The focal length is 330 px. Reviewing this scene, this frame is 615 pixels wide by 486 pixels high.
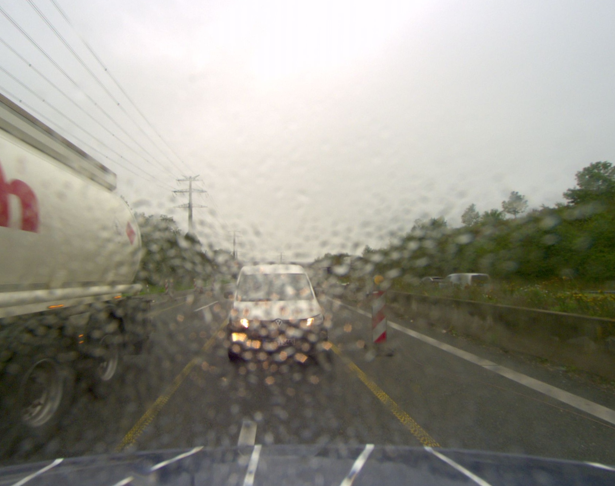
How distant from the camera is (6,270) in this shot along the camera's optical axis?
2.45 m

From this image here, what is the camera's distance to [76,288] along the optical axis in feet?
11.8

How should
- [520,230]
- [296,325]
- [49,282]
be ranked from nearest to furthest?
[49,282] < [296,325] < [520,230]

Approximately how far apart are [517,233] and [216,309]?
55.3 meters

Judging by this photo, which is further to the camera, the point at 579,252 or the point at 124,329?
the point at 579,252

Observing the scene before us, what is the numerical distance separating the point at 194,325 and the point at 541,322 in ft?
29.9

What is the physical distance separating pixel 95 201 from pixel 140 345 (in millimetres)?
2426

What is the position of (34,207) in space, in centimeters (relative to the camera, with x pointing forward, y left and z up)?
(288, 266, 35)

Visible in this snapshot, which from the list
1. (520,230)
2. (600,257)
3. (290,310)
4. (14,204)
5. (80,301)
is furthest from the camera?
(520,230)

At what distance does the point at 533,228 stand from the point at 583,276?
12.1 m

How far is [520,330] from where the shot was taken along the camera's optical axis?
661cm

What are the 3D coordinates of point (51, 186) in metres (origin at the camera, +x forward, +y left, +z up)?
(3.38, 2.88, 0.63)

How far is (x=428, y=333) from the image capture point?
939 cm

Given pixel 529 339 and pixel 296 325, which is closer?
pixel 296 325

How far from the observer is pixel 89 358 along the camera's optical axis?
3.46m

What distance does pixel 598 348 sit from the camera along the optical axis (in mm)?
5128

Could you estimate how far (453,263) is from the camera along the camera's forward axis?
63.5 m

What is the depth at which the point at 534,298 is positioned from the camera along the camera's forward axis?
7505 mm

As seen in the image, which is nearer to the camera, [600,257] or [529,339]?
[529,339]

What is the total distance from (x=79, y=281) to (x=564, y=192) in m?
76.1

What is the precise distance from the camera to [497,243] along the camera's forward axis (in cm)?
5992

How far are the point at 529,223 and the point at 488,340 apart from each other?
2440 inches

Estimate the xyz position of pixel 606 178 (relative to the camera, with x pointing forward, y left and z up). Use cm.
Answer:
(6125, -4537, 938)
